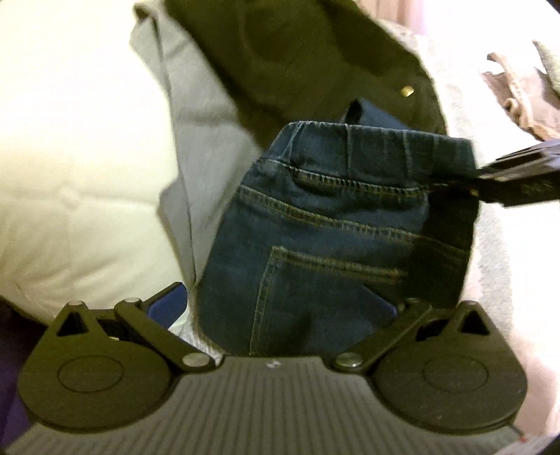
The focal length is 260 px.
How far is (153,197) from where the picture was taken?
7.62 inches

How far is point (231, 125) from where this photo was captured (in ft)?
0.802

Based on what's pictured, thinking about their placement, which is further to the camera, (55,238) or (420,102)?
(420,102)

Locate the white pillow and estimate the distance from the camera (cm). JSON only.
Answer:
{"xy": [81, 182], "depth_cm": 14.3}

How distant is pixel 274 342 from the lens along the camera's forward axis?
216 mm

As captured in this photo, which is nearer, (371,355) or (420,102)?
(371,355)

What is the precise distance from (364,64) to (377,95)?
5.8 cm

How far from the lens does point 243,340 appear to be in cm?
22.6

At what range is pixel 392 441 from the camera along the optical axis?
0.035m

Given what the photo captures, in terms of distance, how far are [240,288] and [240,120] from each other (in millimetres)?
166

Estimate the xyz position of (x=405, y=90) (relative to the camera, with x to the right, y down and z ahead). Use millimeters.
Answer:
(176, -199, 294)

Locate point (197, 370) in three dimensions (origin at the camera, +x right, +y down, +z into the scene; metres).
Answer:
(-0.022, 0.037, 0.061)

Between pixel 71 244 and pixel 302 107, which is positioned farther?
pixel 302 107

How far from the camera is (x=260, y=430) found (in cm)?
4.2

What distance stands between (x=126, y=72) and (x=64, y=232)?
0.454ft

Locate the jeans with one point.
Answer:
(326,238)

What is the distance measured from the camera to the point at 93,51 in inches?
5.68

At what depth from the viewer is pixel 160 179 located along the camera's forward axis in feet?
0.642

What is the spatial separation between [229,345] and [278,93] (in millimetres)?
259
